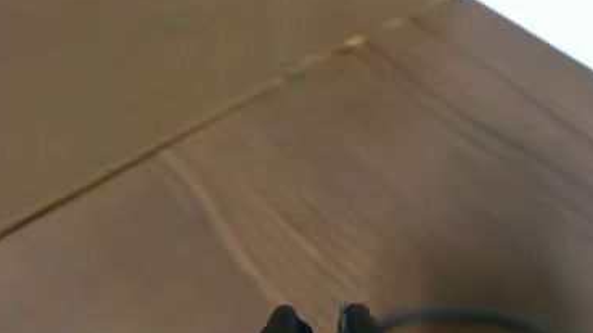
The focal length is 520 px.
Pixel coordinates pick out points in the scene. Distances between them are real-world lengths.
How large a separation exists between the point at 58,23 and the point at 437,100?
0.29m

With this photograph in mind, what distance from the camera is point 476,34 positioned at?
1.607 ft

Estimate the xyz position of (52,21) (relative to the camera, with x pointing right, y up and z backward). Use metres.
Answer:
(-0.132, 0.078, -0.286)

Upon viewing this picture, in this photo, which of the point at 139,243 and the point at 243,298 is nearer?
the point at 243,298

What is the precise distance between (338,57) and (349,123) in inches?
3.12

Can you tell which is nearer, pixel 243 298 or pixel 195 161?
pixel 243 298

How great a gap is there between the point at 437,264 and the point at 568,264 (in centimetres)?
8.9

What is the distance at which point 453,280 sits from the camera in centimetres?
33.3

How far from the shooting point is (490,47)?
47.8cm

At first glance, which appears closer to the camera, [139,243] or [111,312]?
[111,312]

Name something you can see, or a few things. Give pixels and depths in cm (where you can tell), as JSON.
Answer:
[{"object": "black cable", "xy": [507, 319]}, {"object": "light wooden wall", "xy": [94, 41], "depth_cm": 30.9}]

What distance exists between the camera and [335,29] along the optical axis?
1.445 ft

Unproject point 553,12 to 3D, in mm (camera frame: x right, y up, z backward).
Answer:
(233, 140, -456)

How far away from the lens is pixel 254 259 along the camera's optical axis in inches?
13.46

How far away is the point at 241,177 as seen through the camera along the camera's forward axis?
383 mm

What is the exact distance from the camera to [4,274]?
33.4 centimetres

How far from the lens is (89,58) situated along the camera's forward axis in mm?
315

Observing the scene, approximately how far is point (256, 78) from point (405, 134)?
127mm
